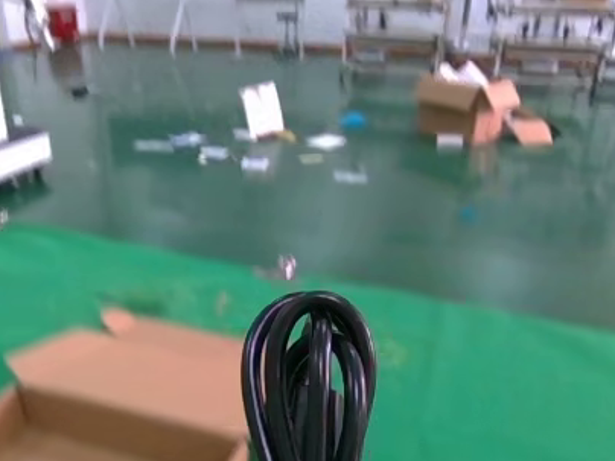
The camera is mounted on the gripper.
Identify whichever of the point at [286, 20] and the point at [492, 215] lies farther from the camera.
point at [286, 20]

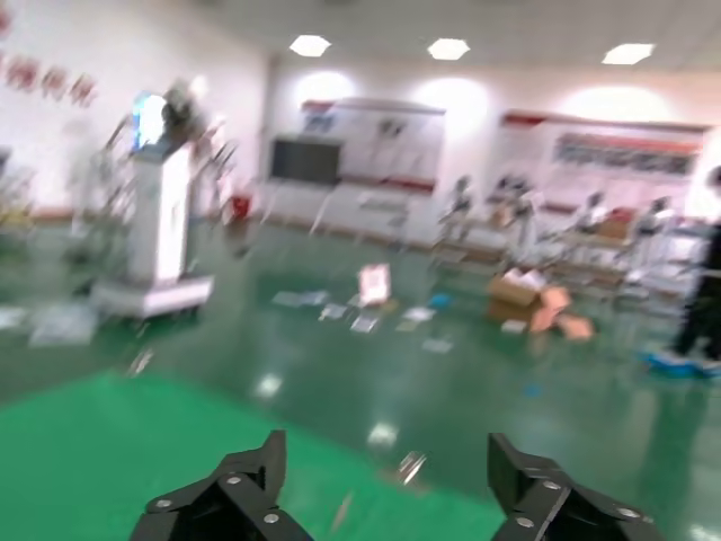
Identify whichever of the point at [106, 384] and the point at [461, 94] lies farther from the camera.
point at [461, 94]

